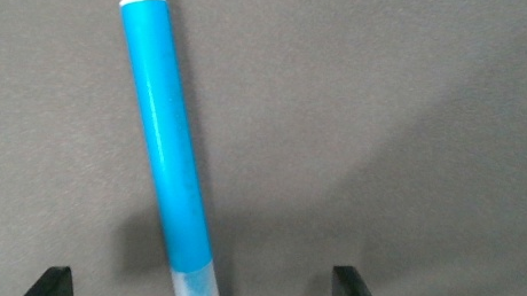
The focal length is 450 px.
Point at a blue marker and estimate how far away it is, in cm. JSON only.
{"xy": [144, 9], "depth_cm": 14.4}
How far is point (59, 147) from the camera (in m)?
0.166
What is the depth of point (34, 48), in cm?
16.3
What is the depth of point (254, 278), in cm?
16.5
